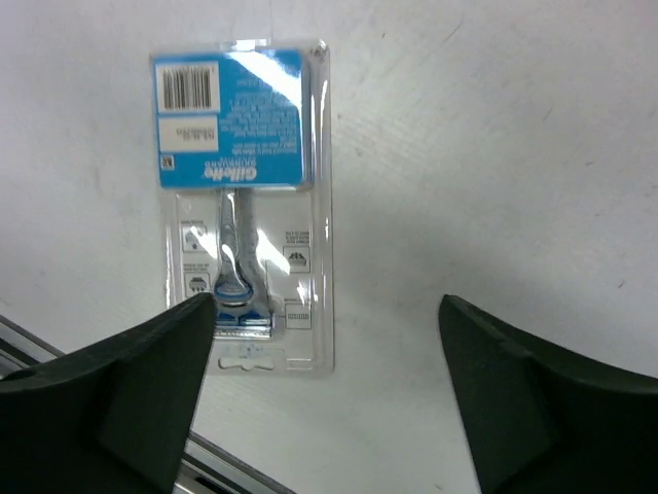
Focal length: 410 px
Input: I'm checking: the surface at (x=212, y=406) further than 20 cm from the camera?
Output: yep
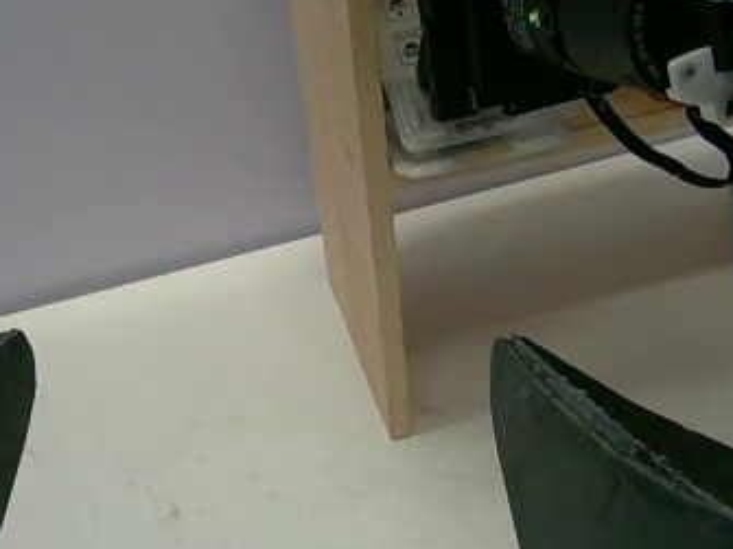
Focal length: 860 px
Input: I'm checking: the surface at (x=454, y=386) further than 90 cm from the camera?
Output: nope
